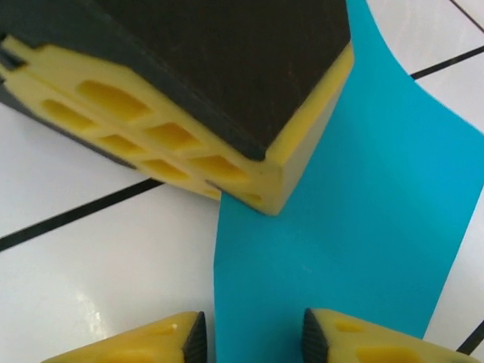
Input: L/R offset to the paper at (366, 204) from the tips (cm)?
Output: 4.1 centimetres right
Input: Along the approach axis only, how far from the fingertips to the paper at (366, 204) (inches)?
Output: 1.9 inches
